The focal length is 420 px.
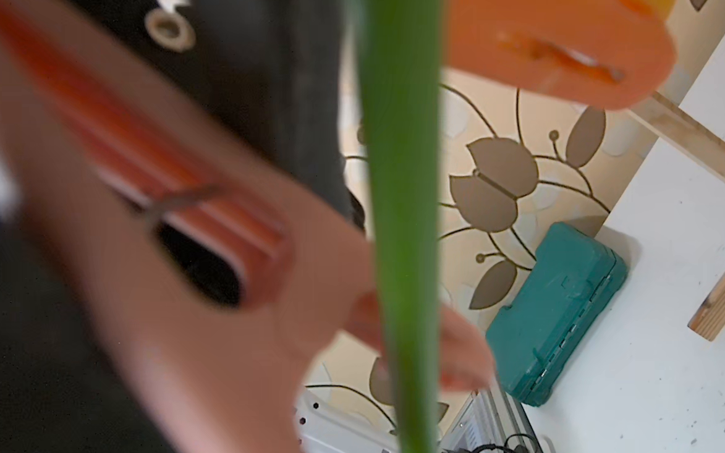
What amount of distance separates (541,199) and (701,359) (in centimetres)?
36.1

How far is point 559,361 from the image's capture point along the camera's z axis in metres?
0.539

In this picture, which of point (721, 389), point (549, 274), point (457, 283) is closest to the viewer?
point (721, 389)

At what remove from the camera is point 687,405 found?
0.345m

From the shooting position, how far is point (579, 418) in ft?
1.550

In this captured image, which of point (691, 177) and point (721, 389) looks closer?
point (721, 389)

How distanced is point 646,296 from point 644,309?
18 mm

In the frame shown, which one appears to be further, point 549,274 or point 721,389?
point 549,274

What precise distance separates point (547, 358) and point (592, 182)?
0.303 metres

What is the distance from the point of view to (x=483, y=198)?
0.682m

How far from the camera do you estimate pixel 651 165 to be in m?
0.569

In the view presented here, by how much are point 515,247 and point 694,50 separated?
40.9 cm

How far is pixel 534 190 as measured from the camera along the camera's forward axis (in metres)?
0.672

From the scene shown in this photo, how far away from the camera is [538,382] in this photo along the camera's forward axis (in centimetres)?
54.4

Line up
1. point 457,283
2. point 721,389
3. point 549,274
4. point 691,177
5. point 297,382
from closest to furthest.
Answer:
1. point 297,382
2. point 721,389
3. point 691,177
4. point 549,274
5. point 457,283

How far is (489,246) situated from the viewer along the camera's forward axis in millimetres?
701

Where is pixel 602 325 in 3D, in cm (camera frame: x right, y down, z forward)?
(32.6, 12.5, 51.0)

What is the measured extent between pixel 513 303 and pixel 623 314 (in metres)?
0.206

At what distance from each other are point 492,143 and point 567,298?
263mm

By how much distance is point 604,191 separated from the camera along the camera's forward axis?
660mm

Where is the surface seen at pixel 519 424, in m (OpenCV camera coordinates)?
(0.239, 0.279, 0.583)

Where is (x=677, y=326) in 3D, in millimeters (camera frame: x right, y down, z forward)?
(342, 101, 397)
